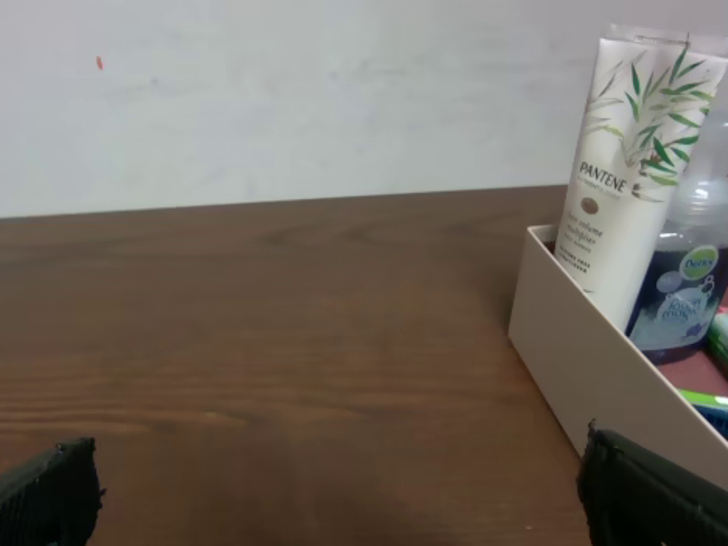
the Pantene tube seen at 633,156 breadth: 5.3 cm.
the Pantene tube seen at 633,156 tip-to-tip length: 13.0 cm.
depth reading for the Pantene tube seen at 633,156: 24.6 cm.
